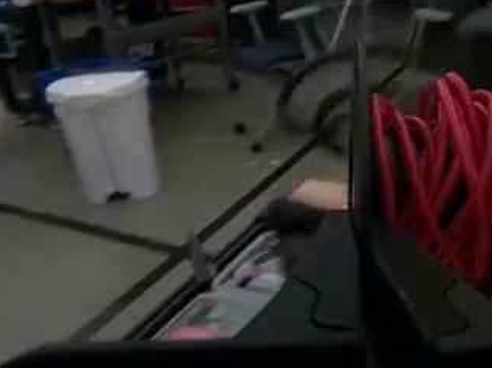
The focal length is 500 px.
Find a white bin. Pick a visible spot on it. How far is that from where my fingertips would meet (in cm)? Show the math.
Where the fingertips would meet: at (366, 240), depth ≈ 11.0 cm
White bin: at (98, 101), depth ≈ 229.2 cm
Forward = object depth - fingertip depth = 229.2 - 11.0 = 218.2 cm
Right of the fingertips ≈ -103.0 cm
Down from the fingertips ≈ -25.6 cm
Total distance = sqrt(forward^2 + right^2 + down^2) = sqrt(218.2^2 + (-103.0)^2 + (-25.6)^2) = 242.6 cm
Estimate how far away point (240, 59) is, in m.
3.070
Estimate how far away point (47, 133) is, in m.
3.575
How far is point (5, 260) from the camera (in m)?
2.125
